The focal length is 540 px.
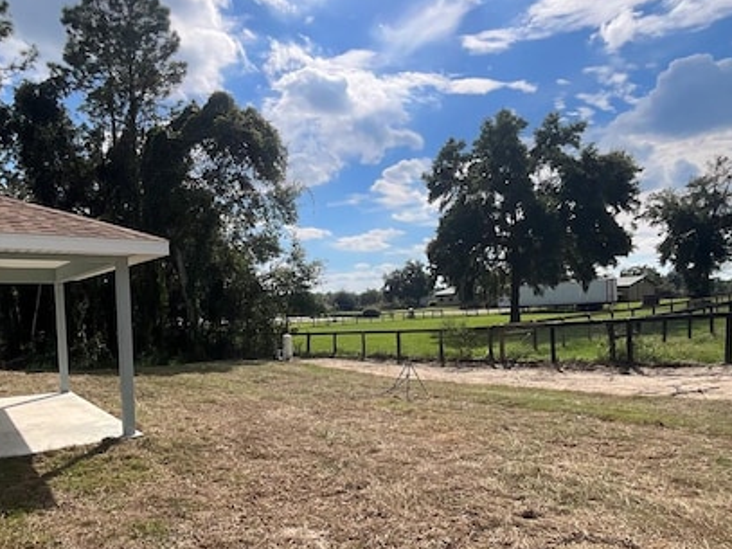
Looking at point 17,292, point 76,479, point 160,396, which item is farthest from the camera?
point 17,292

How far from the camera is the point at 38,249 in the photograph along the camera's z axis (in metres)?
5.37

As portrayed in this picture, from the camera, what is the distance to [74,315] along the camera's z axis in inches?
672

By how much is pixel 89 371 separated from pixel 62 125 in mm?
9588

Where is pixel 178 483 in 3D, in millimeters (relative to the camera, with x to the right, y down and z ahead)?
(-1679, 1874, 4621)

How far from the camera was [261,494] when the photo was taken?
4.35 meters

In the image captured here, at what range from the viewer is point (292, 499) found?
13.8ft

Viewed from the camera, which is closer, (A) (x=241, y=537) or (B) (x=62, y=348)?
(A) (x=241, y=537)

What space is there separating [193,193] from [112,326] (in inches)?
208

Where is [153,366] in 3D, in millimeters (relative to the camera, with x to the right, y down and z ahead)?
(-6567, 2862, 16258)

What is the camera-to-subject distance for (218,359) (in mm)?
18506

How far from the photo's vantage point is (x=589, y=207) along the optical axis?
1186 inches

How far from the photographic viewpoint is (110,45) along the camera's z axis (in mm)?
19997

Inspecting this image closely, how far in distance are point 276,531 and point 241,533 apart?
0.23m

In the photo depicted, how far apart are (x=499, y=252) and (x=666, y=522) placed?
2785 centimetres

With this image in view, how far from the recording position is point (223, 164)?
64.4 feet

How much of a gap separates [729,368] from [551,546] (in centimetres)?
985

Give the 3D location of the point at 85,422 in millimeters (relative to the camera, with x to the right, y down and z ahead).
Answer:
(-3856, 2032, 7109)

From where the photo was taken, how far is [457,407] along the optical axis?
8.14 metres

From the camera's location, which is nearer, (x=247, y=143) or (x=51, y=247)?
(x=51, y=247)

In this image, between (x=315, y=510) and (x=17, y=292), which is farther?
(x=17, y=292)

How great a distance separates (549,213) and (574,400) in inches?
883

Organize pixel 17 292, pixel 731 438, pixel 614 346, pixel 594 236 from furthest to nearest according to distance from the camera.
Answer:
pixel 594 236, pixel 17 292, pixel 614 346, pixel 731 438
